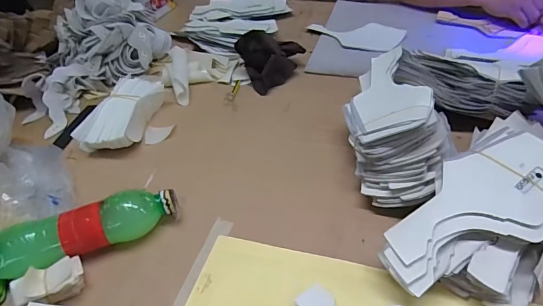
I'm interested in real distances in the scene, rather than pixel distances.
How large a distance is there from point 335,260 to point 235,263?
0.370 feet

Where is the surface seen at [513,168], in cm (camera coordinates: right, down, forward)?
(24.1, 1.6, 38.7)

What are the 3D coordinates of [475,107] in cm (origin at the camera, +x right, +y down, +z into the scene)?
(26.9, -5.9, 51.5)

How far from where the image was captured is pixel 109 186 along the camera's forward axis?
542mm

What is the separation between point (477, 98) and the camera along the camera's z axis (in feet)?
1.705

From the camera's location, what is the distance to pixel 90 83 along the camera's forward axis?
696mm

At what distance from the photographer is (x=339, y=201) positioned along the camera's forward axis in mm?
492

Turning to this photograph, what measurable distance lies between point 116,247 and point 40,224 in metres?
0.086

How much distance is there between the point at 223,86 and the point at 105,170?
0.804ft

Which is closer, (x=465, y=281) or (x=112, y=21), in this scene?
(x=465, y=281)

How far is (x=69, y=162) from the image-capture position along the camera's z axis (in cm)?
58.5

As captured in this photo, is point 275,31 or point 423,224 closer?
point 423,224

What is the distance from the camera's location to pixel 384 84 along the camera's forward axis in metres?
0.528

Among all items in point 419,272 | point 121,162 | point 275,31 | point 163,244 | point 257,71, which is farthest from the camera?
point 275,31

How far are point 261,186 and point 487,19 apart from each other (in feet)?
1.894

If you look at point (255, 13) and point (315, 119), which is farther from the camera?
point (255, 13)

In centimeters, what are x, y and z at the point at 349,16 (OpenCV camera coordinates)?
(16.3, -28.4, 81.1)

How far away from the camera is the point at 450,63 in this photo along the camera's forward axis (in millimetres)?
554

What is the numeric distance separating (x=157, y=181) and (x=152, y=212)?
3.02 inches

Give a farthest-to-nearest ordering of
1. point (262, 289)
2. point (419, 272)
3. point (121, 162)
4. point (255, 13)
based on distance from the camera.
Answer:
point (255, 13)
point (121, 162)
point (262, 289)
point (419, 272)

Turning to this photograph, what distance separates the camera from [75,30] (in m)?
0.712

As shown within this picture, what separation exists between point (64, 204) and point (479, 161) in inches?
19.65

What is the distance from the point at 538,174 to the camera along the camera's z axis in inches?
14.85
